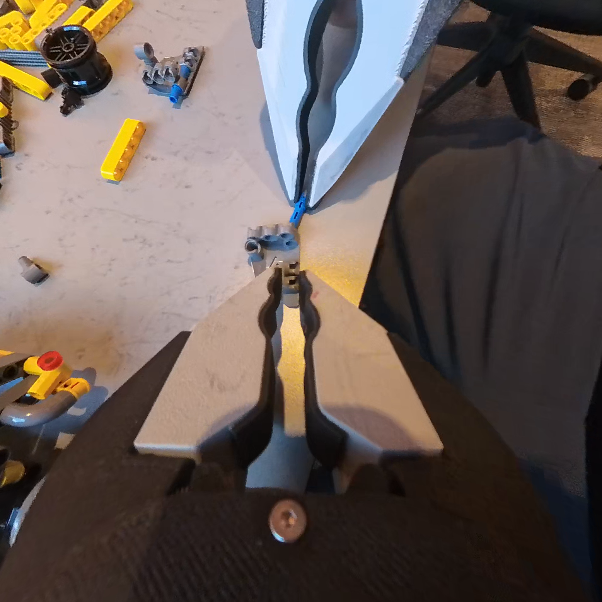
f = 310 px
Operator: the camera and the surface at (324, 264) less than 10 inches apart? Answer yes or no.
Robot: Yes.
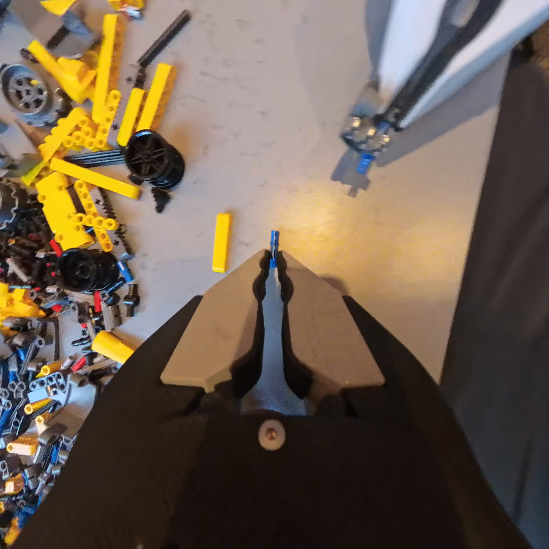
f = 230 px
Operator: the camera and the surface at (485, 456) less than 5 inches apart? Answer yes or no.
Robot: No.
